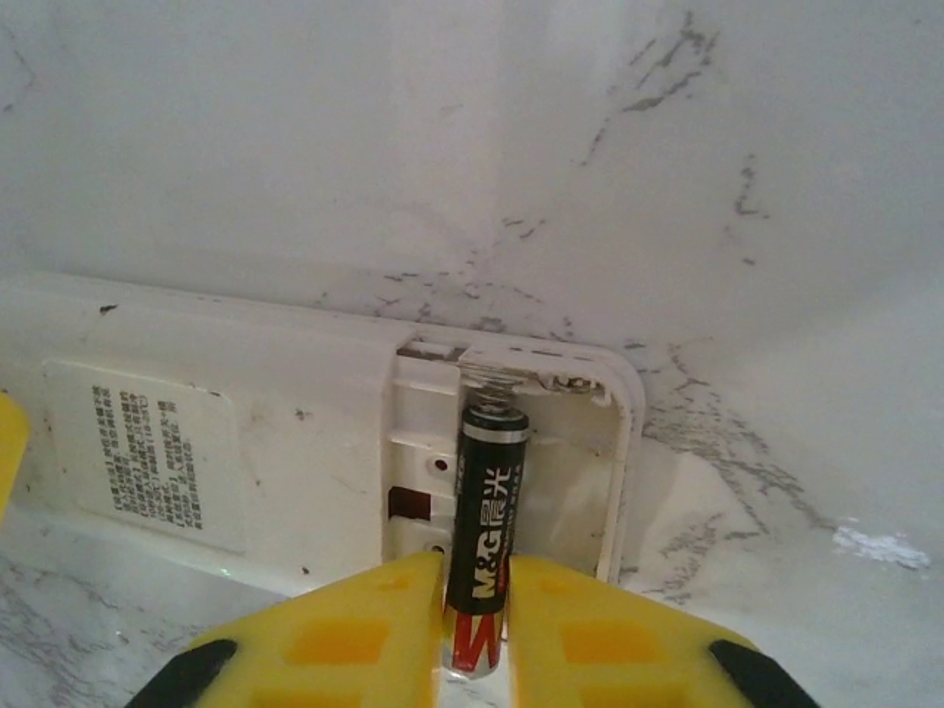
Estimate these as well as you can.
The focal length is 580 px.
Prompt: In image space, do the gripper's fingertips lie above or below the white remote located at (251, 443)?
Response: In the camera image, the gripper's fingertips are below the white remote located at (251, 443).

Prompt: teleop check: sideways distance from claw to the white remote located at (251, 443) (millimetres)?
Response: Close to 37 millimetres left.

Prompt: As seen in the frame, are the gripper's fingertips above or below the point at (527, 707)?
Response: The gripper's fingertips appear above the point at (527, 707) in the frame.

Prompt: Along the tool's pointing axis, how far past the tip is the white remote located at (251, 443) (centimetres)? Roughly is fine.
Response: The white remote located at (251, 443) is 1 centimetre ahead.

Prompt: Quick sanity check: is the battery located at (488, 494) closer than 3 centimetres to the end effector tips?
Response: yes

